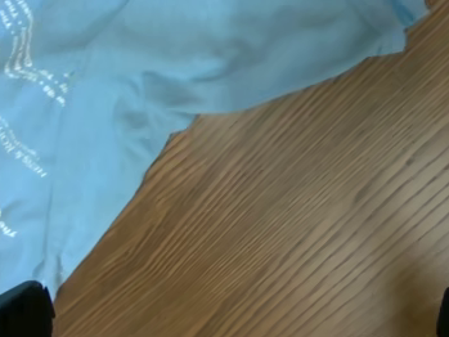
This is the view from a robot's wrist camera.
Check: the fabric located at (44,40) lies to the left of the end effector? True or false?
True
Along the approach axis only, how far from the fingertips to the fabric located at (44,40)? A rough figure will do.
About 22 cm
As viewed from the wrist camera, by how much is the fabric located at (44,40) above or below the gripper's line? A rough figure will do.
Up: 2 cm
